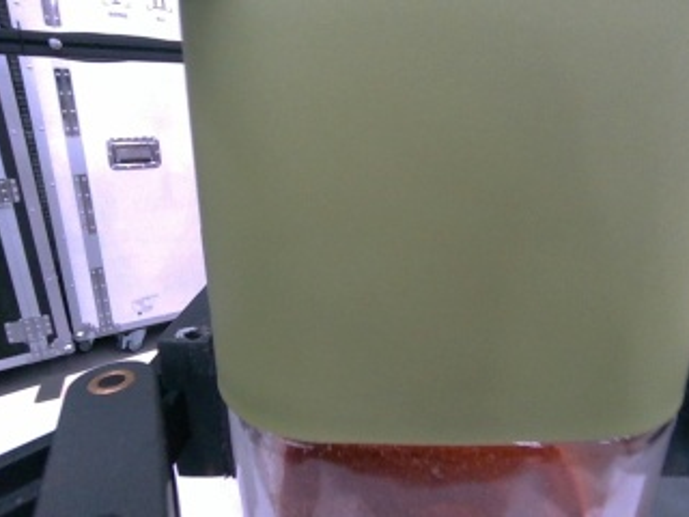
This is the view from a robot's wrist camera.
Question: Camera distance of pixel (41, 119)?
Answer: 4.7 feet

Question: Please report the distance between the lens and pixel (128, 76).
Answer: 5.1 feet

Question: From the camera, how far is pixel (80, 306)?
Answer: 5.2 feet

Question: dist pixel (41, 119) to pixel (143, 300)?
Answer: 2.2 feet

